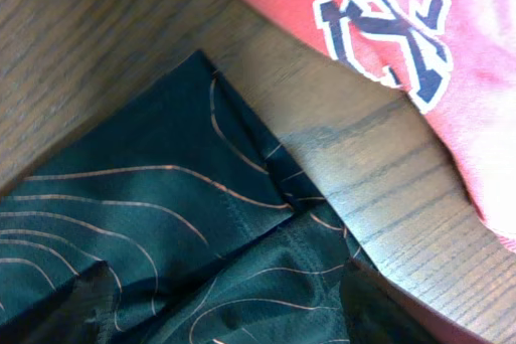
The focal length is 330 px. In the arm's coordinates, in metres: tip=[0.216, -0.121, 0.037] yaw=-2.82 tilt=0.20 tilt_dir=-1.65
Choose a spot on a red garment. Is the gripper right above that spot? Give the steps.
Red garment: pixel (446, 42)
Going straight down, the gripper lands at: (214, 220)
Error right in the image: about 0.081 m
Error up in the image: about 0.072 m
Image right, in the arm's axes = (cos(yaw), sin(yaw)) = (cos(-2.82), sin(-2.82)) = (-0.949, -0.316)
Image up, in the arm's axes = (-sin(yaw), cos(yaw)) = (0.316, -0.949)
Move = error right * image right + error up * image up = 0.081 * (-0.949, -0.316) + 0.072 * (0.316, -0.949) = (-0.054, -0.094) m
New position = tip + move = (0.216, -0.121) + (-0.054, -0.094) = (0.162, -0.215) m
Length of the move = sqrt((-0.054)^2 + (-0.094)^2) = 0.108 m
Lined up (within 0.02 m)? 0.108 >= 0.02, so no
